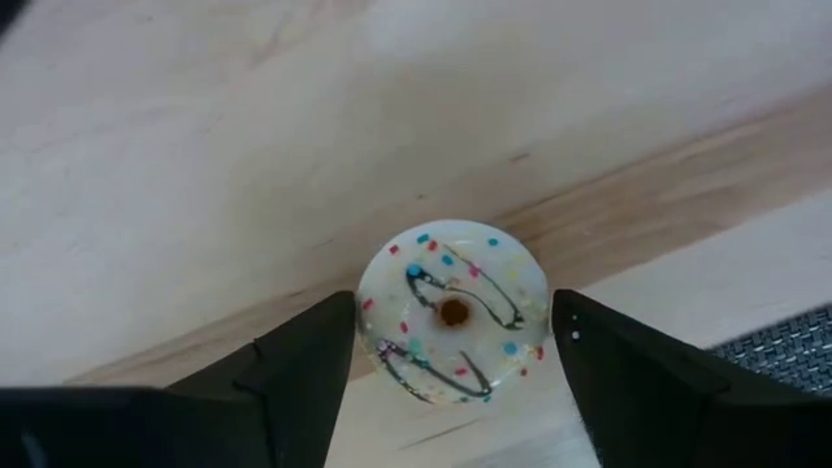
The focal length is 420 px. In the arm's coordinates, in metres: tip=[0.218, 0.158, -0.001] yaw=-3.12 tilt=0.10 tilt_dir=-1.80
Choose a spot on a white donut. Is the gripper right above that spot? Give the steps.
White donut: pixel (453, 312)
Going straight down, the gripper lands at: (457, 312)
Error right in the image ≈ -0.002 m
Error up in the image ≈ 0.003 m
Image right, in the arm's axes = (cos(yaw), sin(yaw)) = (cos(-3.12), sin(-3.12)) = (-1.000, -0.022)
Image up, in the arm's axes = (-sin(yaw), cos(yaw)) = (0.022, -1.000)
Move = error right × image right + error up × image up = -0.002 × (-1.000, -0.022) + 0.003 × (0.022, -1.000) = (0.002, -0.003) m
New position = tip + move = (0.218, 0.158) + (0.002, -0.003) = (0.220, 0.155) m
Length of the move = √(0.002² + (-0.003)²) = 0.004 m
Lined up (within 0.02 m)? 0.004 < 0.02, so yes
